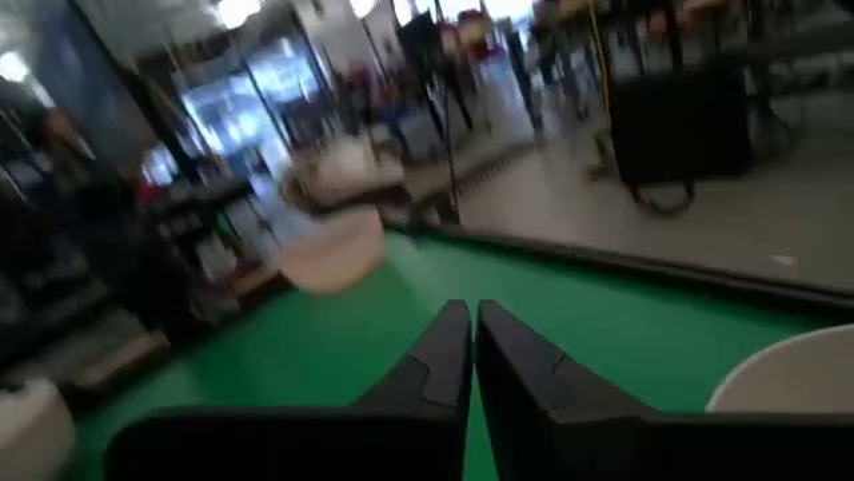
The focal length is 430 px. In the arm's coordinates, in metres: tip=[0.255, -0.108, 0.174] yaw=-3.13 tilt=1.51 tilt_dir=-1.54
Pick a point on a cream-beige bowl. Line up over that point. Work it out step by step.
Cream-beige bowl: at (794, 377)
Where the gripper would land: below the image
Offset right in the image ≈ 0.127 m
Offset up in the image ≈ 0.073 m
Image right, in the arm's axes = (cos(yaw), sin(yaw)) = (cos(-3.13), sin(-3.13)) = (-1.000, -0.012)
Image up, in the arm's axes = (-sin(yaw), cos(yaw)) = (0.012, -1.000)
Move = offset right * image right + offset up * image up = 0.127 * (-1.000, -0.012) + 0.073 * (0.012, -1.000) = (-0.126, -0.075) m
Goal = tip + move = (0.255, -0.108) + (-0.126, -0.075) = (0.129, -0.183) m
Length of the move = sqrt((-0.126)^2 + (-0.075)^2) = 0.147 m
Lined up before moving (within 0.02 m)? 0.147 >= 0.02, so no
